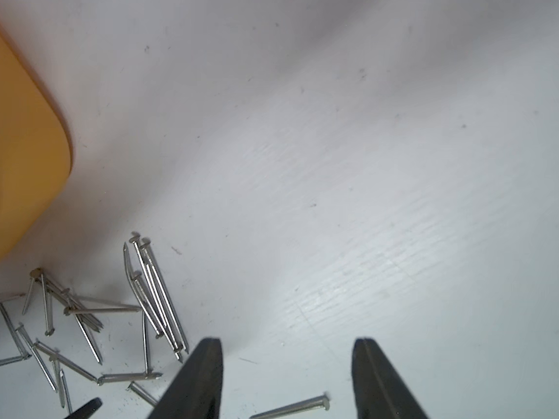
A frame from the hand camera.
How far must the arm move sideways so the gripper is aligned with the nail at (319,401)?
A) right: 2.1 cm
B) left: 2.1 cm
A)
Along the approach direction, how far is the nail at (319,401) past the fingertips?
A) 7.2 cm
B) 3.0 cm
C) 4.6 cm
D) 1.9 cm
A)
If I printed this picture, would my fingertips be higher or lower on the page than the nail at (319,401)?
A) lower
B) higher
B)
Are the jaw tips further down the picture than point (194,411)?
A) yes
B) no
B)
